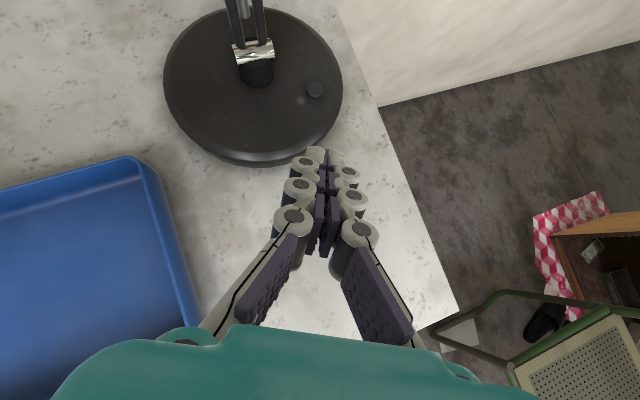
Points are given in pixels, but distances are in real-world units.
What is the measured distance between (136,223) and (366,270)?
8.37 inches

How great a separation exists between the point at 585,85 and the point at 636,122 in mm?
367

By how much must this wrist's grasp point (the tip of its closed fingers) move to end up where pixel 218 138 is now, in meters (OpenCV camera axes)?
(-0.090, -0.040, 0.069)

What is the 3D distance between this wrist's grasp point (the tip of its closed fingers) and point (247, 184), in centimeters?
10.8

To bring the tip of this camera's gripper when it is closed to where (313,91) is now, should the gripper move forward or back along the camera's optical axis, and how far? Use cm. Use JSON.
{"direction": "forward", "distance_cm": 8.4}

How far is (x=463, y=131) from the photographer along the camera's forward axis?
4.136 ft

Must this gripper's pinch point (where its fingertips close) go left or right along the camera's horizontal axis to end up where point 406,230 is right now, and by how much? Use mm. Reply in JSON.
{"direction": "right", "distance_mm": 84}

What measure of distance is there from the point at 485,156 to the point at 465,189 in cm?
21.9

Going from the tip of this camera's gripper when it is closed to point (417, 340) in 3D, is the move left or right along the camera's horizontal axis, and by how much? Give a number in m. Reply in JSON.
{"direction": "right", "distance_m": 0.026}

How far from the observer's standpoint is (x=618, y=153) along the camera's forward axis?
1.38 meters

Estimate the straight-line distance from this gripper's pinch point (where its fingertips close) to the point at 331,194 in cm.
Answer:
3.2

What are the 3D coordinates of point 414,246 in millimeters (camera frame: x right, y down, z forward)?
(93, 46, 245)

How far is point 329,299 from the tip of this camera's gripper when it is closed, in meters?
0.13

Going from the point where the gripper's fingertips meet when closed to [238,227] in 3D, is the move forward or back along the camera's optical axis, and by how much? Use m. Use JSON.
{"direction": "forward", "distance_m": 0.075}

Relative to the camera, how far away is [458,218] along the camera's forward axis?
1.16 m

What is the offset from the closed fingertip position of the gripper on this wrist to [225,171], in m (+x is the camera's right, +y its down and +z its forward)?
(-0.089, -0.012, 0.083)

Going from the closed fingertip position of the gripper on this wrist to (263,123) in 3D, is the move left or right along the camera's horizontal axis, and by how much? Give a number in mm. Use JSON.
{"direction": "left", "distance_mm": 53}

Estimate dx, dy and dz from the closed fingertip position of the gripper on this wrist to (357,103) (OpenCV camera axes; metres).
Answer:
(0.039, -0.089, 0.117)

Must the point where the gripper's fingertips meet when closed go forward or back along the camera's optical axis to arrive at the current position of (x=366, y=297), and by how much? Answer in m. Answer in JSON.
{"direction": "back", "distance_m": 0.069}

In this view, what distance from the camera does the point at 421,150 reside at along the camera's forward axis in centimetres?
120.4
